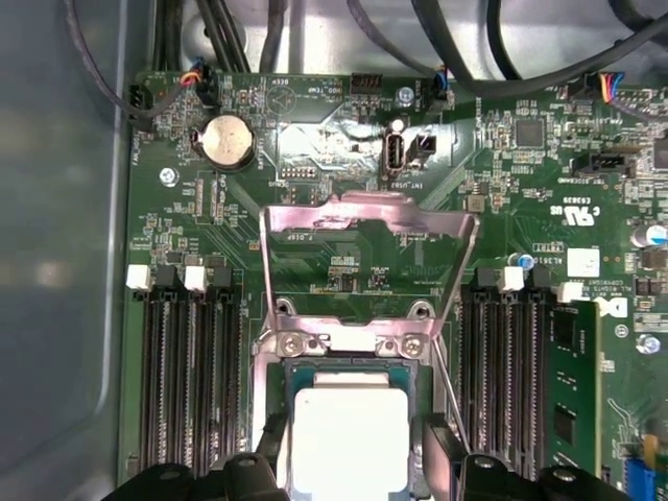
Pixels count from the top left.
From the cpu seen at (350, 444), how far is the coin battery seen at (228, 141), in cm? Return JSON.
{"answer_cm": 12.4}
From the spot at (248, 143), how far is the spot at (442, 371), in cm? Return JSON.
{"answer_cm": 11.3}
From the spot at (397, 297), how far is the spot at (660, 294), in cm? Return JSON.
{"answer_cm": 10.9}
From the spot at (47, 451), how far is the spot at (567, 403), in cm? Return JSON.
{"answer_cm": 17.3}
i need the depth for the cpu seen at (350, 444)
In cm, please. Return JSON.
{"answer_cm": 15.1}
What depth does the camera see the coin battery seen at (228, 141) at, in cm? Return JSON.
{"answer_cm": 16.3}
